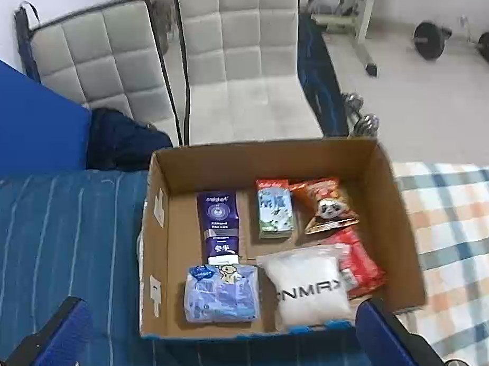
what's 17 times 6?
17 times 6 is 102.
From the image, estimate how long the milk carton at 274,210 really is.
Roughly 3.6 in at its longest.
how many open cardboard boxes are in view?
There's one open cardboard box.
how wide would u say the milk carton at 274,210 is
About 2.1 in.
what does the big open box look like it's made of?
It looks like brown cardboard.
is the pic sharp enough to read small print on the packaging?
No, it's a bit soft and low-res, so the small print isn't readable.
